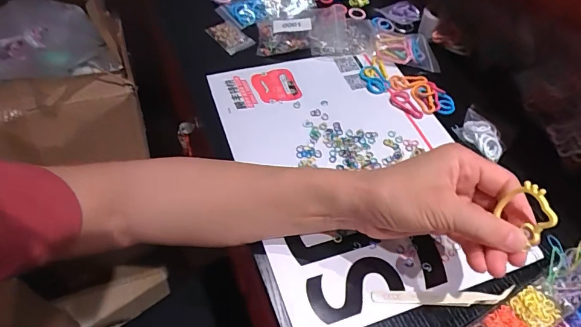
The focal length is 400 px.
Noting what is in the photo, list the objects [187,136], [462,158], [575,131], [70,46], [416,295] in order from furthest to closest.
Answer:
[70,46] → [187,136] → [575,131] → [416,295] → [462,158]

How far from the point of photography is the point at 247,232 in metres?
0.344

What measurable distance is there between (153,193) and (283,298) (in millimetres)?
144

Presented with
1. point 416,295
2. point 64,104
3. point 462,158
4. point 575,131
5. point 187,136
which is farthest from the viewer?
point 64,104

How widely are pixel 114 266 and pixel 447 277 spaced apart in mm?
979

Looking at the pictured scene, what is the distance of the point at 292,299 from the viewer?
1.093ft

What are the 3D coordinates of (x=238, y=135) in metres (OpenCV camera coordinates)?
(-0.058, -0.031, 0.439)

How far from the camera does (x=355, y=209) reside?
11.94 inches

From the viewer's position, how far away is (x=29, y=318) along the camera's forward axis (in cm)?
74.8

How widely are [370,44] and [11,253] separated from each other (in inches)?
17.68

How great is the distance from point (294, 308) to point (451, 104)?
0.312m

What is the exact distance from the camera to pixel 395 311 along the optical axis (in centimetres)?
33.1

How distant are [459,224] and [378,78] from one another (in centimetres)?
27.9

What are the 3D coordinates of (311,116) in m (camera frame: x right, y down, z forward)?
(0.024, -0.055, 0.463)

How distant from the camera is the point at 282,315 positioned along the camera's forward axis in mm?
326

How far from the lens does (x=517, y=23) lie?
58.1 centimetres

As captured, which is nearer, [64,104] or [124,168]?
[124,168]

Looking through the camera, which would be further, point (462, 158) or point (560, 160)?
point (560, 160)

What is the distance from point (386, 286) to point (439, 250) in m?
0.066

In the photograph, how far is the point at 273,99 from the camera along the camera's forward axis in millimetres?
478

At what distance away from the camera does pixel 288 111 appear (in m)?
0.469

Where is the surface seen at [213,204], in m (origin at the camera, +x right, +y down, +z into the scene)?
(-0.067, 0.035, 0.345)

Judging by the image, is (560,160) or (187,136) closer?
(560,160)
